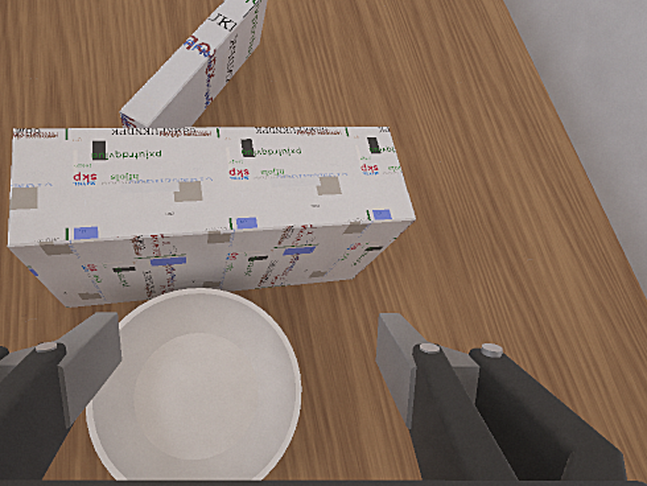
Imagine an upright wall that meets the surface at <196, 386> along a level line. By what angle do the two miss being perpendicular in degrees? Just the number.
0
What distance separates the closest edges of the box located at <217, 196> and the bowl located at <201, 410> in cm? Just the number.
0.6
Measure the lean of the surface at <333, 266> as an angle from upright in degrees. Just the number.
0
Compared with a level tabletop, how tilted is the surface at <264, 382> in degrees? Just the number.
48
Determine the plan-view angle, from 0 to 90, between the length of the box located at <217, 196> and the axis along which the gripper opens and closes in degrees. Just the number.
10
